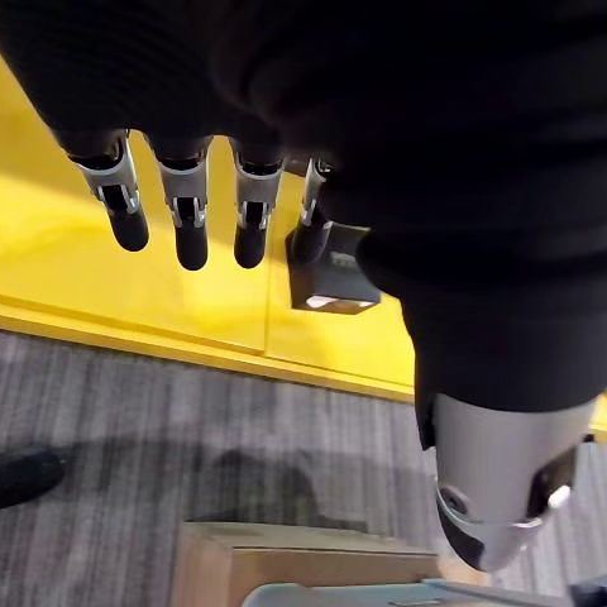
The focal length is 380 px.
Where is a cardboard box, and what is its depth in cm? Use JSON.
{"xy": [226, 559], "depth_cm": 42.6}
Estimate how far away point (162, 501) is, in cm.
53.2
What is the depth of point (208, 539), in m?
0.468
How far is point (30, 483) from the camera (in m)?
0.478
